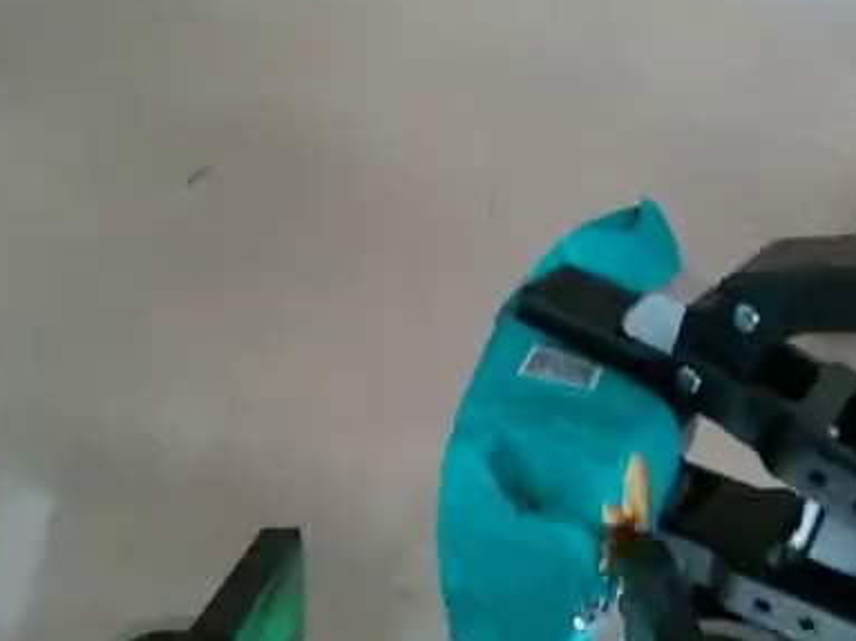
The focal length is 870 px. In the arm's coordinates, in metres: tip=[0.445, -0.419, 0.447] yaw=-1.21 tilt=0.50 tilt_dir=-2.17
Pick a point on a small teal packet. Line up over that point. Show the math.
Small teal packet: at (550, 423)
Spot straight below the gripper: (289, 16)
Offset right in the image ≈ 0.023 m
Offset up in the image ≈ 0.008 m (measured in the arm's xy plane; from this camera angle, the point appears below the landing spot)
Image right, in the arm's axes = (cos(yaw), sin(yaw)) = (cos(-1.21), sin(-1.21)) = (0.353, -0.936)
Image up, in the arm's axes = (-sin(yaw), cos(yaw)) = (0.936, 0.353)
Move = offset right × image right + offset up × image up = 0.023 × (0.353, -0.936) + 0.008 × (0.936, 0.353) = (0.016, -0.019) m
Target = tip + move = (0.445, -0.419) + (0.016, -0.019) = (0.461, -0.438) m
Distance to move = √(0.016² + (-0.019)²) = 0.025 m
Lined up before the move (within 0.02 m)? 0.025 ≥ 0.02, so no
